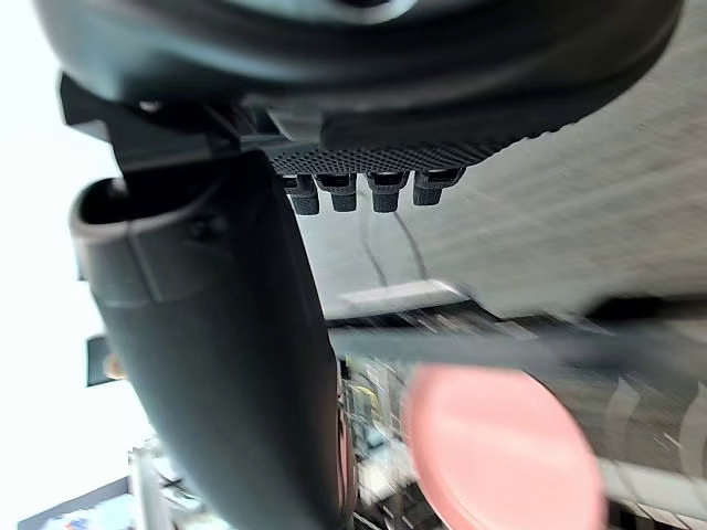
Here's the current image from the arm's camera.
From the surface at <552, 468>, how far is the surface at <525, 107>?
distance from the surface at <552, 468> to the surface at <525, 107> is roughly 31.3 cm
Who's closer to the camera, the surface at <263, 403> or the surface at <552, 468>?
Comparing the surface at <263, 403> with the surface at <552, 468>, the nearer to the camera is the surface at <263, 403>.
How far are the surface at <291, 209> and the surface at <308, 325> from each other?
A straight line from the surface at <291, 209> to the surface at <308, 325> would be 2.4 cm long.
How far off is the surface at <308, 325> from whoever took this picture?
The distance from the camera to the surface at <308, 325> is 6.8 cm.
